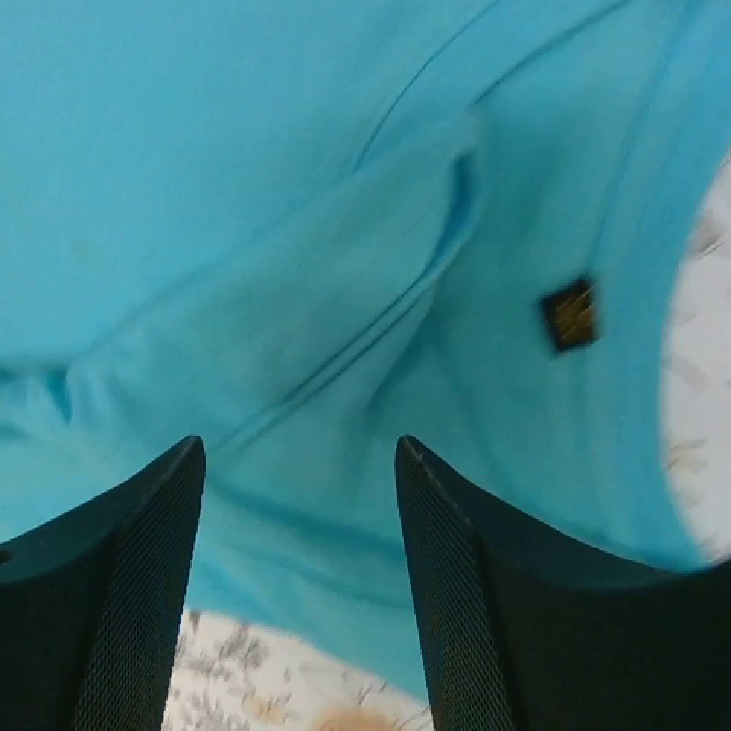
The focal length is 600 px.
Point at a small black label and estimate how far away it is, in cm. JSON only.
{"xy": [568, 308], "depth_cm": 16.2}
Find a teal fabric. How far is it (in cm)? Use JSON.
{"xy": [274, 229], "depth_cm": 18.6}
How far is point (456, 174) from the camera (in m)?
0.165
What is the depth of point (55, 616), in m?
0.061
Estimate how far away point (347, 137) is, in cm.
17.2
